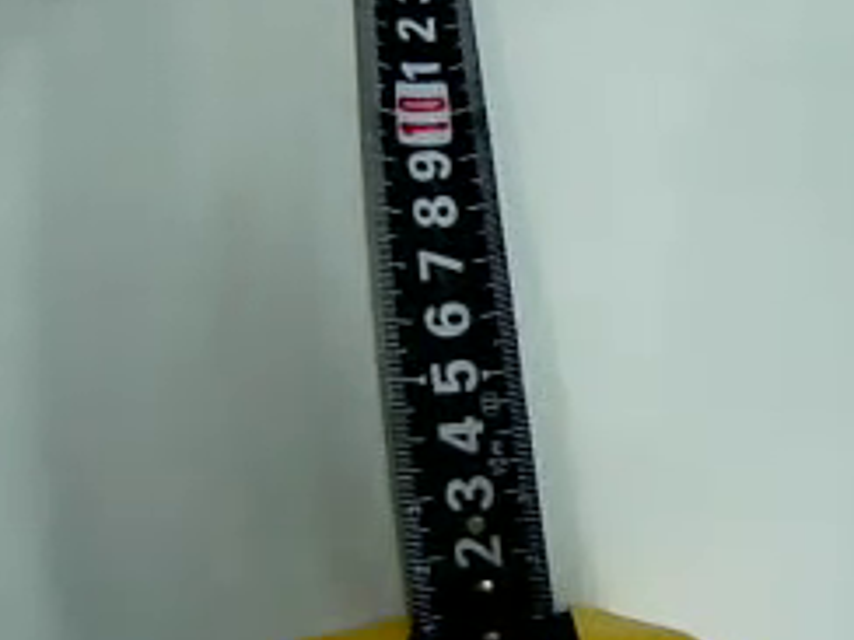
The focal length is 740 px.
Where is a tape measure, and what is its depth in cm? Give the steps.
Pixel: (456, 403)
Opposite edges: (367, 220), (496, 203)
Apparent span = √((496 - 367)² + (220 - 203)²) = 130 px
Physical span ≈ 2.3 cm
Depth = focal length × physical span / apparent span = 740 × 2.3 / 130 = 13.1 cm
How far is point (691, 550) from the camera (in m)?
0.129
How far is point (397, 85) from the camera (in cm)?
13.6
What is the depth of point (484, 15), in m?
0.158
